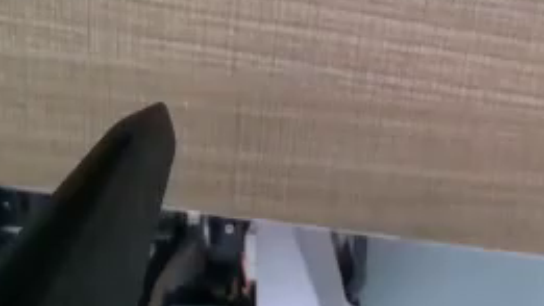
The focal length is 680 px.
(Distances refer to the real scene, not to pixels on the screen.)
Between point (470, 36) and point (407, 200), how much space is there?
6.5 cm

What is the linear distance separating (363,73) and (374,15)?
0.82 inches

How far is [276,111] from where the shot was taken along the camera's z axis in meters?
0.251

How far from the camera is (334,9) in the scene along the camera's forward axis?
0.780ft

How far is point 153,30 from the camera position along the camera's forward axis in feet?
0.820

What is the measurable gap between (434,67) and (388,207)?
5.5cm

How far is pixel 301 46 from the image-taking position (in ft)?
0.797

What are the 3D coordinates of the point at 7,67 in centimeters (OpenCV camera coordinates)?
(-9.3, -3.1, 26.3)

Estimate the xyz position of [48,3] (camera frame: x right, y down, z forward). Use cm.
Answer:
(-7.6, -5.2, 25.3)

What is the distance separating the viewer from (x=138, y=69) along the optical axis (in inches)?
10.04

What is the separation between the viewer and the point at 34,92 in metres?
0.264

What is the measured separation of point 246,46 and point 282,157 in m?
0.042

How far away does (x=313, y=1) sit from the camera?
23.8 cm

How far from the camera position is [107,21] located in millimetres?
252

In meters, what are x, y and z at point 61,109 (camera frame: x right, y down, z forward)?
(-0.075, -0.016, 0.264)

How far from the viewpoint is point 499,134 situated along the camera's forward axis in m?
0.241

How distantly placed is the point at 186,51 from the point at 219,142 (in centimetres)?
3.5
